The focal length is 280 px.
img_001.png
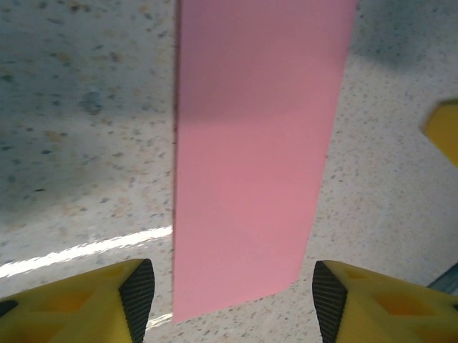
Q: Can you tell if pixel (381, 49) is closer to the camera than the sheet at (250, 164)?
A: no
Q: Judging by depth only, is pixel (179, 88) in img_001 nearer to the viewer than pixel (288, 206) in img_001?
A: yes
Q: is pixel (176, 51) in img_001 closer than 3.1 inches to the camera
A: no
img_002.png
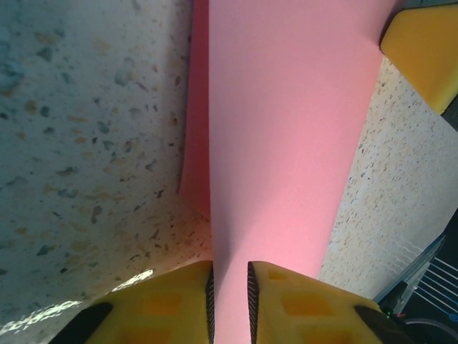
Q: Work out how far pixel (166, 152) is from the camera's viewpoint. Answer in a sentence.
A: The image puts pixel (166, 152) at a depth of 2.9 inches.
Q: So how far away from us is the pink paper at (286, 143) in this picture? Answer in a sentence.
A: As far as I can tell, the pink paper at (286, 143) is 4.1 inches from the camera.
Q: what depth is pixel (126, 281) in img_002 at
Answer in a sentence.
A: The camera sees pixel (126, 281) in img_002 at a depth of 3.4 inches.
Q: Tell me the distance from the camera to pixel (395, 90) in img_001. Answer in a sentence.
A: From where the picture was taken, pixel (395, 90) in img_001 is about 8.9 inches away.
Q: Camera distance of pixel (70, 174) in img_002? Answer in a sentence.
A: Looking through the camera, pixel (70, 174) in img_002 is about 2.4 inches away.
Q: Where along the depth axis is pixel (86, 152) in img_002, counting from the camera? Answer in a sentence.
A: Pixel (86, 152) in img_002 is at a depth of 2.4 inches.
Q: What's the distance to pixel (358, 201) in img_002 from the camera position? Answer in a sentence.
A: The z-distance from the camera to pixel (358, 201) in img_002 is 7.2 inches.
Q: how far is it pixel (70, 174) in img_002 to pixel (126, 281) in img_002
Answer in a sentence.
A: Between pixel (70, 174) in img_002 and pixel (126, 281) in img_002, the distance is 1.6 inches.
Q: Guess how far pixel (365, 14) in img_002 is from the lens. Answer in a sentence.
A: The camera is separated from pixel (365, 14) in img_002 by 4.0 inches.
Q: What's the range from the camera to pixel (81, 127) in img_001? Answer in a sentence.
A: Pixel (81, 127) in img_001 has a depth from the camera of 4.2 inches.
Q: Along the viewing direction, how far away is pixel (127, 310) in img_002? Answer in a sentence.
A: The camera is separated from pixel (127, 310) in img_002 by 2.4 inches.
